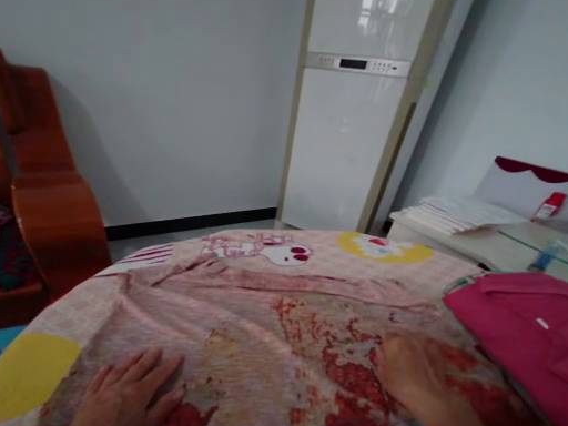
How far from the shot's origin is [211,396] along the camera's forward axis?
375 millimetres

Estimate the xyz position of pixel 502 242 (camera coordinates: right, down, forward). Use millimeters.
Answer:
(692, 125, 1063)

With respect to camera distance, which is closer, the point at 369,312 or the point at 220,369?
the point at 220,369

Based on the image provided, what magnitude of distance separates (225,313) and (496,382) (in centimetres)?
39.0

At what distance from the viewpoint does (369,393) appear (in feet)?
1.28

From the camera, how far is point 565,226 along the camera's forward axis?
46.74 inches

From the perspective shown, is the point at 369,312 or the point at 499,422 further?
the point at 369,312

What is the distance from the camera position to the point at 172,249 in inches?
27.56

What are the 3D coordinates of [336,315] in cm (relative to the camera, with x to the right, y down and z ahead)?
(8.5, 21.6, 53.1)

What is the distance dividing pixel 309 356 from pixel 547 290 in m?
0.37

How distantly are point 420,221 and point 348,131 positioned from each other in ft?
3.03

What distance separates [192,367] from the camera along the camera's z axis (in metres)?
0.41

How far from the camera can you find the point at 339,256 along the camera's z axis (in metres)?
0.74

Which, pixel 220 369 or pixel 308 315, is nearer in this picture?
pixel 220 369

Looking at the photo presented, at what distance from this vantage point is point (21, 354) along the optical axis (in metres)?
0.42

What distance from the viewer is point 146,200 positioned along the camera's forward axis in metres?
1.86

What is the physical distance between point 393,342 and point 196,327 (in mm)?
270

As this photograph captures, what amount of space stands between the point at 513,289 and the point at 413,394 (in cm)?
28.8

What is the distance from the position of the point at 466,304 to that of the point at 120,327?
0.52 metres

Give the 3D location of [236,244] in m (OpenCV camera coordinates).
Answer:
(-0.100, 0.091, 0.753)

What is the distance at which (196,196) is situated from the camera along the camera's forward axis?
5.939ft
